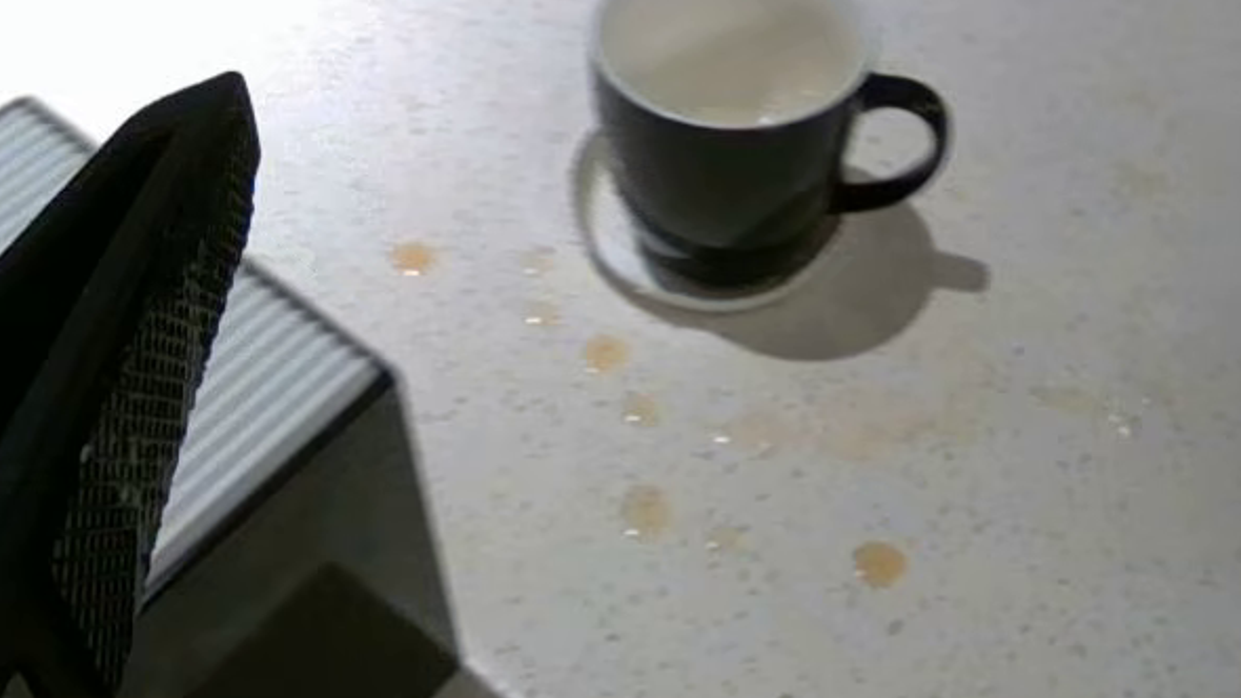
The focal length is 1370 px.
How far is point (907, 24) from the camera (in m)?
0.581
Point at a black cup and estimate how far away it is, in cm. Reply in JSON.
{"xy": [733, 45], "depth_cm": 45.2}
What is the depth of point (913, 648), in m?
0.404
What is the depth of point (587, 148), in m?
0.534
